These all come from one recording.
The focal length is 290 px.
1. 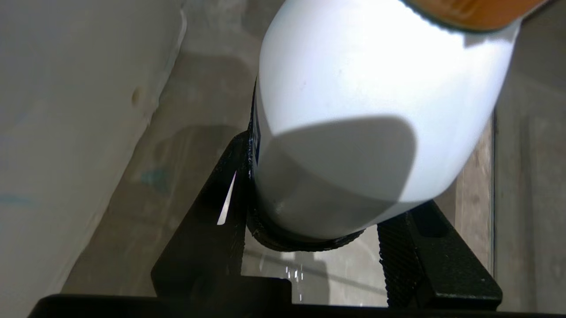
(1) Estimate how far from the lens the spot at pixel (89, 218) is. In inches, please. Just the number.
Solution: 6.9
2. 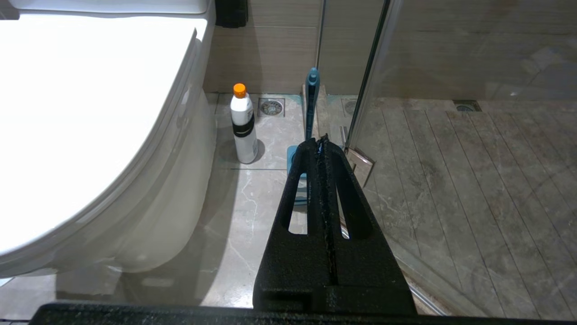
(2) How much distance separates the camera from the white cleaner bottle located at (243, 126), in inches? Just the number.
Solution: 29.8
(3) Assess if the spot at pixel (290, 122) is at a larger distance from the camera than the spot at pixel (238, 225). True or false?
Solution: True
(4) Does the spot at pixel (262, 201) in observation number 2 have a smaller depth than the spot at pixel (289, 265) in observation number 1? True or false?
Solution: False
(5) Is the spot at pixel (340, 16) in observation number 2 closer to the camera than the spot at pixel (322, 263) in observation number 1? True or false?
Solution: False
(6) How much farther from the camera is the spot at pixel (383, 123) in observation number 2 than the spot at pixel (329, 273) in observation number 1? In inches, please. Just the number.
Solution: 9.6
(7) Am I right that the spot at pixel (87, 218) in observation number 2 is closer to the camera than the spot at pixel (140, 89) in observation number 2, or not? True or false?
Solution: True
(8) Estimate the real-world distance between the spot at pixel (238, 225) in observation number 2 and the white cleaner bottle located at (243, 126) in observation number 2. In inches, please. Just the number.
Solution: 10.2
